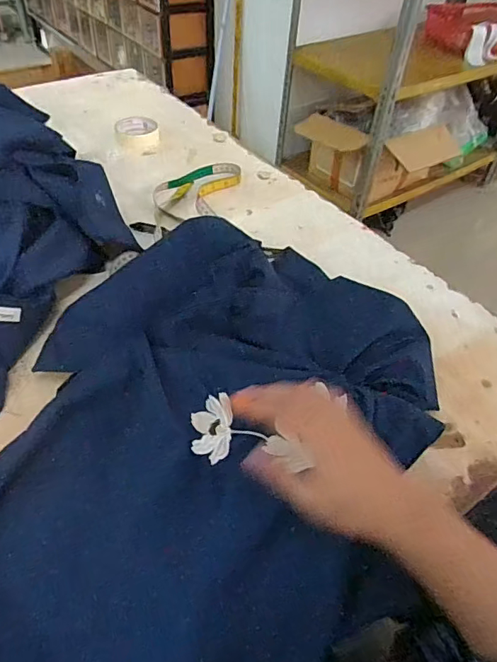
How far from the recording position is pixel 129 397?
45.8 cm

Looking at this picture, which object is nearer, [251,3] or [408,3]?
[408,3]

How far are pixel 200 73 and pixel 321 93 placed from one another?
0.700 m

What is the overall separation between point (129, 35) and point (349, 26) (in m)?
1.179

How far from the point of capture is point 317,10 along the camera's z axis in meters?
1.641

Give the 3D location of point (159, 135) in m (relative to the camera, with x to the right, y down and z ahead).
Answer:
(-0.174, -0.383, 0.935)

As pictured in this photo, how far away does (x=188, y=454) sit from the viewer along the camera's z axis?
0.424 m

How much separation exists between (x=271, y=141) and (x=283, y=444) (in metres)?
1.905

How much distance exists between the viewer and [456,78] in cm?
174.0

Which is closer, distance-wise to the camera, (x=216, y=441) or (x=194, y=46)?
(x=216, y=441)

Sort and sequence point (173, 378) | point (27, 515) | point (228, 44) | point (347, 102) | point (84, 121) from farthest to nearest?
point (228, 44), point (347, 102), point (84, 121), point (173, 378), point (27, 515)

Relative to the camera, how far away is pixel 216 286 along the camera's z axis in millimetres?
548

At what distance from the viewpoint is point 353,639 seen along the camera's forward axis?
1.149ft

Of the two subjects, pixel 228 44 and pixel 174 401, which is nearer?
pixel 174 401

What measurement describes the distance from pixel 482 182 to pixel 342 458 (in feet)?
7.770

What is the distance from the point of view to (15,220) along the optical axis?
0.529 metres

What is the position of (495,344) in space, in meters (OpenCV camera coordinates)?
(0.304, 0.017, 0.587)

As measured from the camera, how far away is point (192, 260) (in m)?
0.579

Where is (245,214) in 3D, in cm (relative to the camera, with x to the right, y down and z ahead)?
(-0.5, -18.5, 75.9)

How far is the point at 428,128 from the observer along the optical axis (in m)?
1.779

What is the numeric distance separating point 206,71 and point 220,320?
202.8 cm

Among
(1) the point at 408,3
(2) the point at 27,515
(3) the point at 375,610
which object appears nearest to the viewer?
(3) the point at 375,610

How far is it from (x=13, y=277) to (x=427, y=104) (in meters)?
1.681
